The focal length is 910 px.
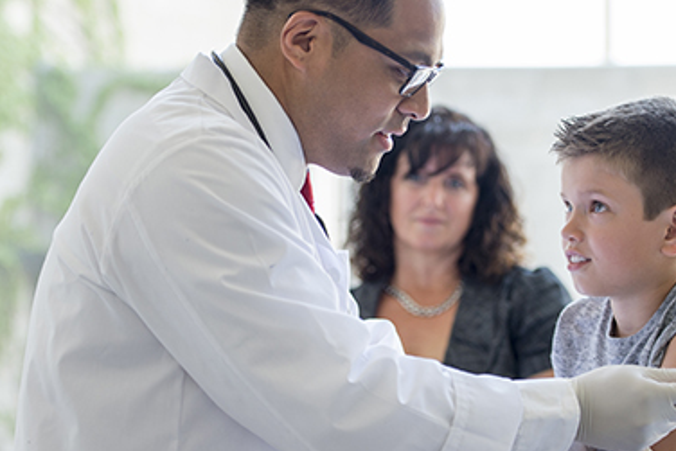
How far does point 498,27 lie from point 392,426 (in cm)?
169

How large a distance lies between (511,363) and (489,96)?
860 mm

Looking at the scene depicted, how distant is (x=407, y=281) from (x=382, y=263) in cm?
8

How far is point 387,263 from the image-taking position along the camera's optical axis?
2.33 meters

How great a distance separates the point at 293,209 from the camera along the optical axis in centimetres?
133

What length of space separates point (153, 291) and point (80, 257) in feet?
0.50

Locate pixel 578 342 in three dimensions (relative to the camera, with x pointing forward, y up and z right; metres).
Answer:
(1.50, -0.19, 0.39)

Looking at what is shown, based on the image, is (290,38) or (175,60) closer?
(290,38)

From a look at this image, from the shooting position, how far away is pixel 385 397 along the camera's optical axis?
1.11 m

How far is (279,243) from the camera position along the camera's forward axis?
117 centimetres

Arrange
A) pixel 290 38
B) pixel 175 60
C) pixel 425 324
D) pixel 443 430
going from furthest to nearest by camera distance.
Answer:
pixel 175 60 > pixel 425 324 > pixel 290 38 > pixel 443 430

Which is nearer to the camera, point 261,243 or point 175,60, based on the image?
point 261,243

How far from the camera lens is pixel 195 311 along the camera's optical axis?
1.13 meters

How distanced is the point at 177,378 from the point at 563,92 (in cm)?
168

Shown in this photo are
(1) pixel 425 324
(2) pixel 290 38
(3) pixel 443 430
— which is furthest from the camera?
(1) pixel 425 324

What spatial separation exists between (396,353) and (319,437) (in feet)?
0.49

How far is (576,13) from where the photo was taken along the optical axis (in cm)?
251

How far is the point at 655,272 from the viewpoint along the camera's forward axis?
1.32 m

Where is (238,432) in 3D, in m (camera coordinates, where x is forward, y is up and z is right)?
(1.23, -0.28, -0.14)

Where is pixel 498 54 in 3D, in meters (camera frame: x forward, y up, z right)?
(2.57, 0.48, 0.45)

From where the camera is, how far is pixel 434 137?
222 cm

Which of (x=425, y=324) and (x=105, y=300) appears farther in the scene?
(x=425, y=324)

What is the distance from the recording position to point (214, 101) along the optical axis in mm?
1357
